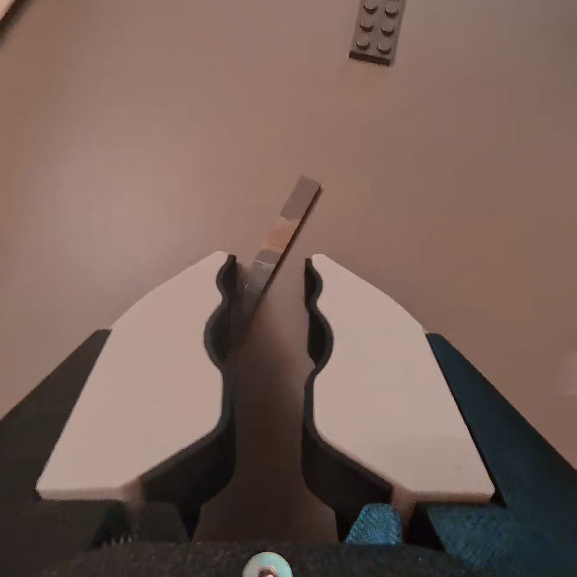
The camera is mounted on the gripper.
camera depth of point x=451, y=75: 6.4 in
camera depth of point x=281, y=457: 5.4 in
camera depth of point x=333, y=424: 2.9 in
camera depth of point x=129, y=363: 3.3 in
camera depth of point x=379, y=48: 6.2 in
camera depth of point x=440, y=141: 6.2 in
